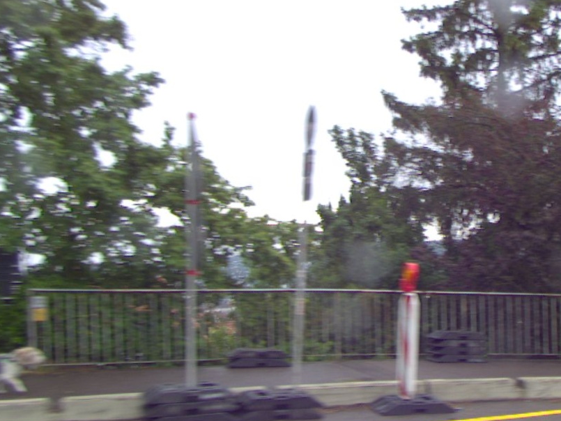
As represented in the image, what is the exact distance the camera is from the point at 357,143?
16299mm

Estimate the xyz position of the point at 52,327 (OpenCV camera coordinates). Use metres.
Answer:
(-3.24, 1.65, 10.27)

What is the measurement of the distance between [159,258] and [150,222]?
1.82 ft

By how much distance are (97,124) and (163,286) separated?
8.03 feet

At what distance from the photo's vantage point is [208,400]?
615cm

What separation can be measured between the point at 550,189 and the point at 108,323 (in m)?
7.13

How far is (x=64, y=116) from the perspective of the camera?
1158cm

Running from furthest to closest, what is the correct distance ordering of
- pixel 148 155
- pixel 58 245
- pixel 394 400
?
pixel 148 155, pixel 58 245, pixel 394 400

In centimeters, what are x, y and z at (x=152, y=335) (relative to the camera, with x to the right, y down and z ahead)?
(-189, 181, 1049)

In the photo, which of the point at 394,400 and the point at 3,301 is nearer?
the point at 394,400

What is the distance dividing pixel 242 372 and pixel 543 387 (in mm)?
3729

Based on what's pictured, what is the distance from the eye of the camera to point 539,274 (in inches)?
422

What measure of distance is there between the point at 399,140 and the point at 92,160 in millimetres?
5999

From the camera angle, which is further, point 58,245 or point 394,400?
point 58,245

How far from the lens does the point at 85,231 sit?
10.2 metres

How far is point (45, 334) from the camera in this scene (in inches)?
391

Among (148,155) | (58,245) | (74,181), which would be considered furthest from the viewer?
(148,155)

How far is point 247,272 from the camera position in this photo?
15141mm

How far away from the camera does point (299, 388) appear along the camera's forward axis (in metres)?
6.82

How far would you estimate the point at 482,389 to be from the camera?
7.21m

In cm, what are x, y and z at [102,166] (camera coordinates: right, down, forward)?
(-258, -60, 1072)

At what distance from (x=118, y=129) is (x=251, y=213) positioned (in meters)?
2.75

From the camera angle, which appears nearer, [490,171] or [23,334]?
[23,334]
